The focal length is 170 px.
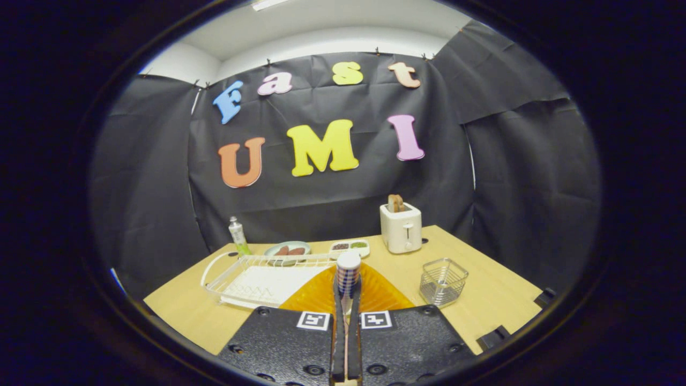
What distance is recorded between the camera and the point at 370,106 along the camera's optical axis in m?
0.840

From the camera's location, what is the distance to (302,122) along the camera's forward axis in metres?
0.821

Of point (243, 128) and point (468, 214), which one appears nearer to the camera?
point (243, 128)

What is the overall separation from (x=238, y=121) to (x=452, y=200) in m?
1.394

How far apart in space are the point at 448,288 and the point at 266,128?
1.073 m

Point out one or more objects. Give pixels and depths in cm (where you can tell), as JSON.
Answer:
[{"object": "striped cup", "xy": [348, 274], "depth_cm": 9.0}, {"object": "orange plate", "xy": [380, 295]}]

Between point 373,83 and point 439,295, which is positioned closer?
point 439,295

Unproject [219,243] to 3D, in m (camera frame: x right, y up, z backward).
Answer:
(-0.812, -0.337, -0.825)

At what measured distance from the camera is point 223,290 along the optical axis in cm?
33.6

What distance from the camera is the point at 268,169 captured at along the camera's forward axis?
82.9 cm

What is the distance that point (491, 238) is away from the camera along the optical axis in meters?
0.726

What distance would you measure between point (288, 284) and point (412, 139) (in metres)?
0.955

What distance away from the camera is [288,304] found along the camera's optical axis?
0.071 meters

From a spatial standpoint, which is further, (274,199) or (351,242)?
(274,199)

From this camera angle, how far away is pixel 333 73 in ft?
2.612

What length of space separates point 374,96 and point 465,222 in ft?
3.447

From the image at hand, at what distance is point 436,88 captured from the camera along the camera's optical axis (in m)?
0.818

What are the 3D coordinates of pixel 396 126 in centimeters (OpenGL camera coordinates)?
(26.7, 45.0, -85.4)
